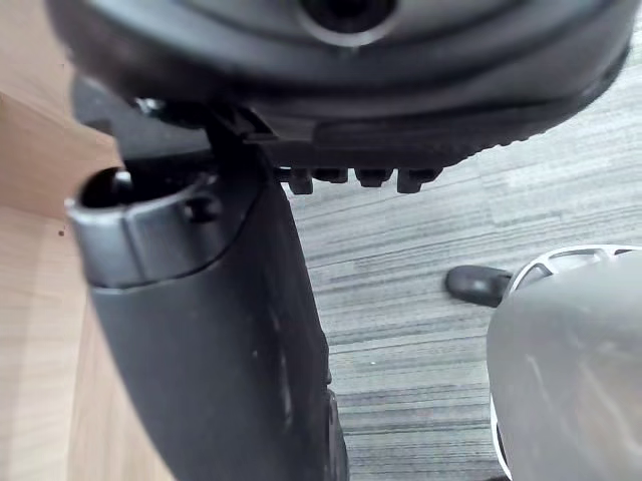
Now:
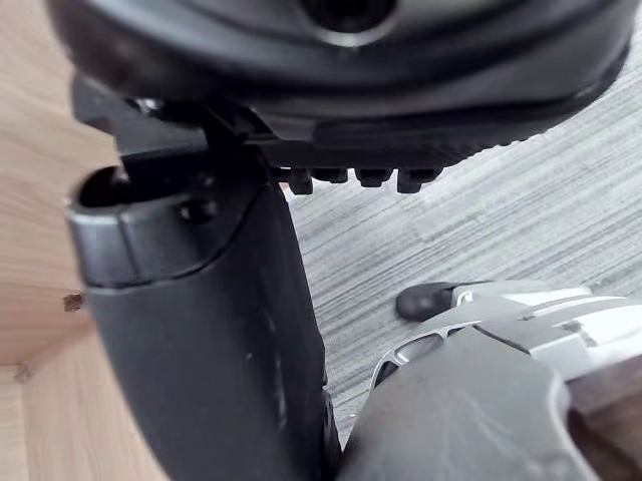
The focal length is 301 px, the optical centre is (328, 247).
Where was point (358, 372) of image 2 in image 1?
[387, 328]
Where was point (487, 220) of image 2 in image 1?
[572, 221]
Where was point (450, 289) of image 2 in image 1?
[509, 276]
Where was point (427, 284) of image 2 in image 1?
[484, 267]
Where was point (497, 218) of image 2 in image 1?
[583, 222]
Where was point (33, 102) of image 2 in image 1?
out of view
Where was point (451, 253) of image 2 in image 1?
[522, 244]
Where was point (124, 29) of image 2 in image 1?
on the gripper
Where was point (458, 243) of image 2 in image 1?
[532, 235]
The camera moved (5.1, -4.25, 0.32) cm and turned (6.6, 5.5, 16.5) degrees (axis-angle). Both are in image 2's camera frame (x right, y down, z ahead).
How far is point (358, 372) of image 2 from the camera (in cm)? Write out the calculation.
Match in image 1: (387, 328)
Lens distortion: small
Corrected for the turn = (387, 328) rotated by (-6.6, -5.5, -16.5) degrees = (385, 348)
Shift in x = 385 - 358 = 27 px
Pixels from centre = 385 - 328 = 57 px
Depth = (focal length * move right - pixels from centre * move ahead) / shift = (301 * 5.1 - 57 * 0.32) / 27 = (1535.1 - 18.24) / 27 = 1516.86 / 27 = 56.2 cm
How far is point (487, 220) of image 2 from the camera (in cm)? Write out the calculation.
Match in image 1: (572, 221)
Lens distortion: small
Corrected for the turn = (572, 221) rotated by (-6.6, -5.5, -16.5) degrees = (514, 197)
Shift in x = 514 - 487 = 27 px
Pixels from centre = 514 - 328 = 186 px
Depth = (focal length * move right - pixels from centre * move ahead) / shift = (301 * 5.1 - 186 * 0.32) / 27 = (1535.1 - 59.52) / 27 = 1475.58 / 27 = 54.7 cm
